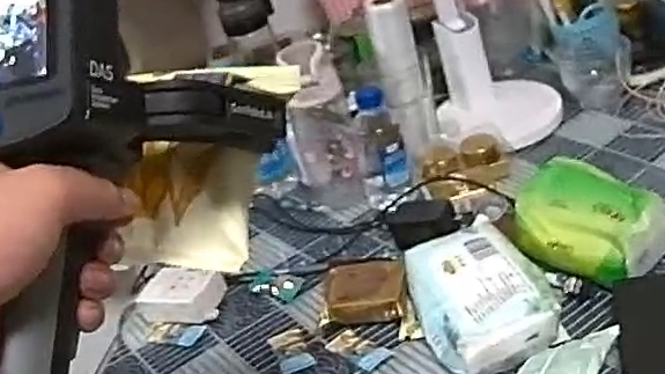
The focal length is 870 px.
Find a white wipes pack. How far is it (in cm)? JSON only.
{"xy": [480, 298], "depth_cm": 71.6}
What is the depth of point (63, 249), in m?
0.337
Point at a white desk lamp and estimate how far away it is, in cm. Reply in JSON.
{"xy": [463, 72], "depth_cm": 104.1}
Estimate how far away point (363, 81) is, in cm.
99.8
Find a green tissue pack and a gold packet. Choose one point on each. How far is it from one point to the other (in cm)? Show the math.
Green tissue pack: pixel (590, 222), depth: about 70.9 cm
Gold packet: pixel (364, 292), depth: about 80.6 cm
Offset in the image plane: about 20.0 cm
Depth offset = 80.6 - 70.9 = 9.7 cm
Total distance = sqrt(offset in the image plane^2 + depth offset^2) = sqrt(20.0^2 + 9.7^2) = 22.2 cm
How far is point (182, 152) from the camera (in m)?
0.414
